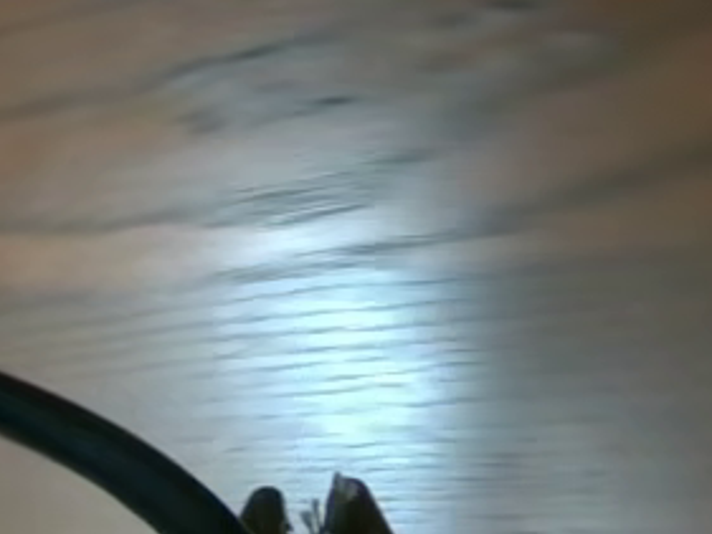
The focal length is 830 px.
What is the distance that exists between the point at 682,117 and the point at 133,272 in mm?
122

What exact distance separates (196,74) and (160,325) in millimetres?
64

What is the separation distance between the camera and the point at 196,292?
0.192 meters

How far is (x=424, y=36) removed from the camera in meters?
0.156

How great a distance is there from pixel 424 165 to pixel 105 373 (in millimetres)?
100

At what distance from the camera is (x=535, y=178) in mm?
167

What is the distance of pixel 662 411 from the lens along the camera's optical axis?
0.189 meters

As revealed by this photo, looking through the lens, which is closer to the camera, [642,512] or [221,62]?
[221,62]

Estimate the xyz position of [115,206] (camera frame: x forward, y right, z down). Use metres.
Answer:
(0.184, -0.055, -0.014)

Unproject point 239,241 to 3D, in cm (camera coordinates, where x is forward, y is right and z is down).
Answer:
(18.4, -2.7, -0.6)

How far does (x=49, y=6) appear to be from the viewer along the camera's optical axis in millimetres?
163

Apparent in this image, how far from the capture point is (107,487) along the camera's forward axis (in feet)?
0.709

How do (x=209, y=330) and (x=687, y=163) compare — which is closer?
(x=687, y=163)

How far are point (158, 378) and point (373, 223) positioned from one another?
7.2 cm

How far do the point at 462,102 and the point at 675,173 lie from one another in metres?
0.043

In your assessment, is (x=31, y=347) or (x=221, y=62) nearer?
(x=221, y=62)

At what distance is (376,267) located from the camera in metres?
0.182

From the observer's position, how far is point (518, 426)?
197mm

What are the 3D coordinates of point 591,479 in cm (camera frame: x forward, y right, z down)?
(20.1, 5.6, 5.1)

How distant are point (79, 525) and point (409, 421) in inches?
3.96

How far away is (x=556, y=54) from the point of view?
15.5 centimetres
